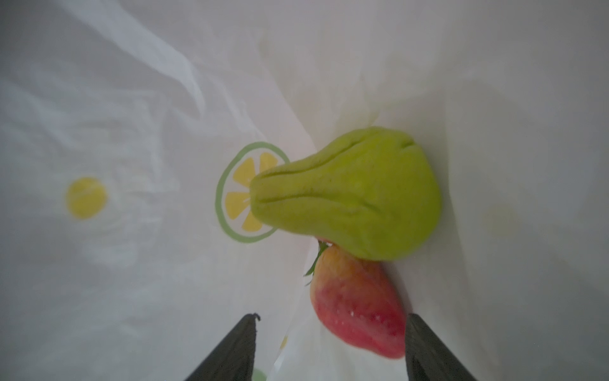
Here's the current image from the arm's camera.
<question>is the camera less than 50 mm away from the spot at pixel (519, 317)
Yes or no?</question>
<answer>no</answer>
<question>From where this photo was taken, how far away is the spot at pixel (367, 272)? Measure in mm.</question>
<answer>Estimated at 132 mm.</answer>
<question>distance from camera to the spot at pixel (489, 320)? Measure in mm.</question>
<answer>Depth: 91 mm.</answer>
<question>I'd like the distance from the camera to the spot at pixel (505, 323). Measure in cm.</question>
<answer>Roughly 8.6 cm.</answer>
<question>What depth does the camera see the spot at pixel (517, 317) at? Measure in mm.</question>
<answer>It's 82 mm away.</answer>
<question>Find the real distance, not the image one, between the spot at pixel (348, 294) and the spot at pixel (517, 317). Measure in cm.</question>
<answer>Around 7.6 cm, point to point.</answer>
